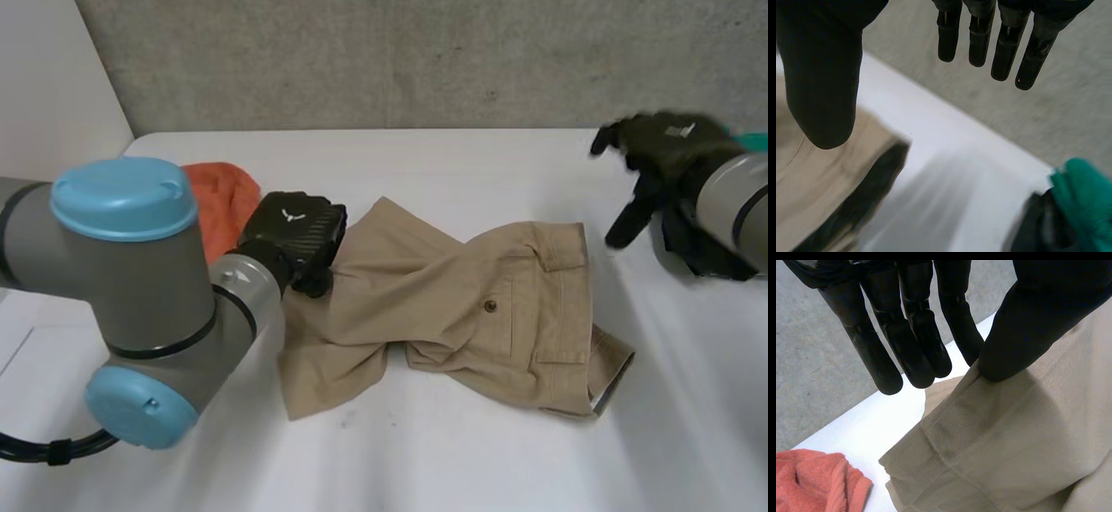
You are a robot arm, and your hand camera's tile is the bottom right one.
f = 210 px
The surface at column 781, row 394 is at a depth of 53 cm.
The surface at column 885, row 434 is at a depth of 38 cm.
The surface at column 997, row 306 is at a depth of 86 cm.
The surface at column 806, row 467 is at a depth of 29 cm.
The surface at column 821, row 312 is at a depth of 54 cm.
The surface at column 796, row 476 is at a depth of 29 cm.
